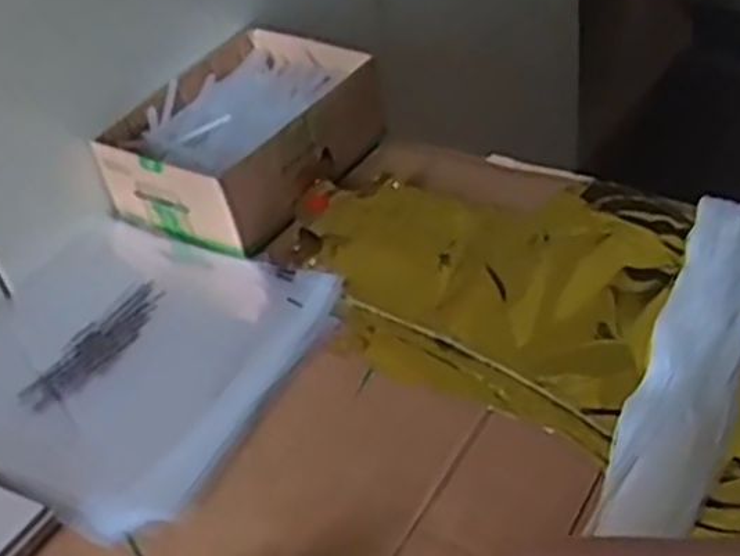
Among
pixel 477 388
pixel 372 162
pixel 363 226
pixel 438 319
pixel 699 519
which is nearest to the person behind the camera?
pixel 699 519

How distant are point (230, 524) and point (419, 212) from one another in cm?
28.6

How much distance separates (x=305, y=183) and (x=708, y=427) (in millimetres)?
355

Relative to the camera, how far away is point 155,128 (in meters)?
0.760

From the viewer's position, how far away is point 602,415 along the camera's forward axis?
55.2 cm

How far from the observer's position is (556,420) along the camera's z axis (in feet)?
1.831

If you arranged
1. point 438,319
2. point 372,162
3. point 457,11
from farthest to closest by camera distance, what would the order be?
point 457,11 > point 372,162 > point 438,319

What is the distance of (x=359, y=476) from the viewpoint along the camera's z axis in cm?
54.7

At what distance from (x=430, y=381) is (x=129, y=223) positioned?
293mm

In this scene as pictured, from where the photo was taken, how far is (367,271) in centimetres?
68.4

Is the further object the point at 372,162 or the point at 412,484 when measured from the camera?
the point at 372,162

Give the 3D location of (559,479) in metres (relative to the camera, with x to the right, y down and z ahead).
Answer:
(0.106, 0.113, 0.531)

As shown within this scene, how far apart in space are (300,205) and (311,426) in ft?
0.682

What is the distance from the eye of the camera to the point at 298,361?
2.042ft

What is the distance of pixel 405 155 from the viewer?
797 mm

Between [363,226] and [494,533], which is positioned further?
[363,226]

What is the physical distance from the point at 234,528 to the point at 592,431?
0.682ft

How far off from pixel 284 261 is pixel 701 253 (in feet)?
0.971

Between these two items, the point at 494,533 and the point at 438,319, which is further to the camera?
the point at 438,319

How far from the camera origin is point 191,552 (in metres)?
0.524

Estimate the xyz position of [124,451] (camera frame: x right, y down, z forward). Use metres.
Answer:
(-0.142, 0.102, 0.581)

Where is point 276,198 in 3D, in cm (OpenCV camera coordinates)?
(-6.5, -5.6, 70.7)

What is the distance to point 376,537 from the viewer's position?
1.687 ft
